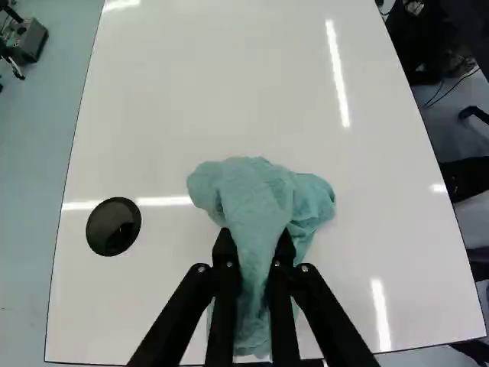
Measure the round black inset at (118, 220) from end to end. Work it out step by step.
True size ≈ 8.3 cm
Edge pixels: (91, 248), (134, 205)
Apparent size = sqrt((134 - 91)^2 + (248 - 205)^2) = 61 px
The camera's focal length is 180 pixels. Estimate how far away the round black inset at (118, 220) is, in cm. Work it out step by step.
Distance from the camera = focal length * true size / apparent size = 180 * 8.3 / 61 = 24.5 cm
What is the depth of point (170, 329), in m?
0.09
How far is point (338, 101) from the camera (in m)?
0.31
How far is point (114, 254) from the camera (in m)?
0.25
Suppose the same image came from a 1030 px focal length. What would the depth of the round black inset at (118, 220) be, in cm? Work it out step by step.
Distance from the camera = focal length * true size / apparent size = 1030 * 8.3 / 61 = 140.1 cm
